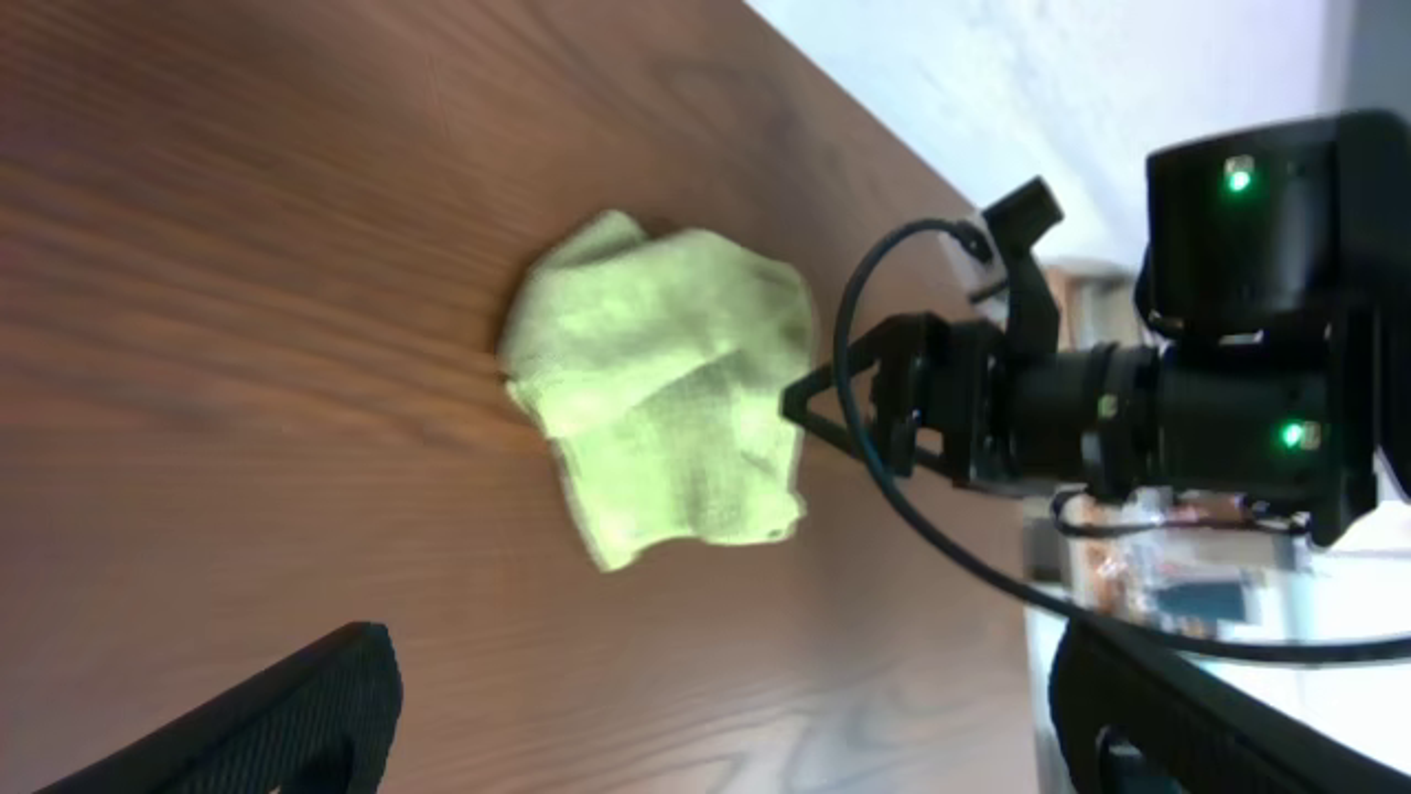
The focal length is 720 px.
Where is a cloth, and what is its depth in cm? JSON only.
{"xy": [658, 329], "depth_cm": 34.6}
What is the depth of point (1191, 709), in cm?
6.6
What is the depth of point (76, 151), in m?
0.22
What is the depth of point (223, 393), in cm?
24.4
